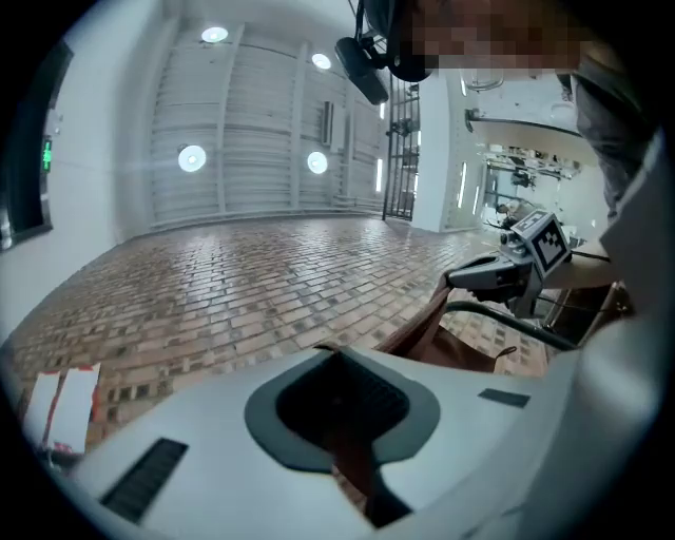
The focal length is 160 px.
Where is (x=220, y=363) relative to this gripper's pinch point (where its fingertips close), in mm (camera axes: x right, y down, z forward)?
(-323, 211, 227)

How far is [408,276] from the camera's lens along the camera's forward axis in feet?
3.03

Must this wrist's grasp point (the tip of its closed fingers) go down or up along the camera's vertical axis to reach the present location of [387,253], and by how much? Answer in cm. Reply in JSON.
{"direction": "up", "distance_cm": 16.2}

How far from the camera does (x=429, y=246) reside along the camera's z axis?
68.49 inches

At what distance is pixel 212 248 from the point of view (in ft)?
4.01

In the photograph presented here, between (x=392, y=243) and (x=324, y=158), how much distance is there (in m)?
3.06

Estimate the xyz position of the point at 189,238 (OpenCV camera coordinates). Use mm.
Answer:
(-1799, -334, 1517)

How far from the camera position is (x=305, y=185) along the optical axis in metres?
4.35

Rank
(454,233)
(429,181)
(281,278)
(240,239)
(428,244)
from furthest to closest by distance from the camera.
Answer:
(454,233)
(429,181)
(428,244)
(240,239)
(281,278)

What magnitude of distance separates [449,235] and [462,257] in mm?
1736

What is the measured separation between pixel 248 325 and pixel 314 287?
34.7 cm

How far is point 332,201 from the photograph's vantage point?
5.09 metres

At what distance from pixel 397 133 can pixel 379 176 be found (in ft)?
7.62

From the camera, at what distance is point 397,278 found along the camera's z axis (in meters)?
0.89

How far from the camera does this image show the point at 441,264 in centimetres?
118.3

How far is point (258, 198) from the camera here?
12.154 ft

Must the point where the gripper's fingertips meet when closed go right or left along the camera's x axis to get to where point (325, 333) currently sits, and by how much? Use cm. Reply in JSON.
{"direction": "left", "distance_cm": 4.5}

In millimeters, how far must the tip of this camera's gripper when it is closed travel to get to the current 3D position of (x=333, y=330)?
428

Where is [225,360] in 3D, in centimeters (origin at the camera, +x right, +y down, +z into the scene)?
(-30.8, 25.9, 34.8)

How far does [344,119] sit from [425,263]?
18.370ft

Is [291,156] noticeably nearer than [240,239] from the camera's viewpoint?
No

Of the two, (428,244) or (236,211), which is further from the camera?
(236,211)

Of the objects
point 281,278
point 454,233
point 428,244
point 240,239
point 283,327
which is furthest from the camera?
point 454,233

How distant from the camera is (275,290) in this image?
2.294 feet

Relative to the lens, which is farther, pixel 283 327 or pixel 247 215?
pixel 247 215

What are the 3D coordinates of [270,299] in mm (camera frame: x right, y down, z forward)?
(-279, 138, 635)

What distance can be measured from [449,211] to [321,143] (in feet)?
13.36
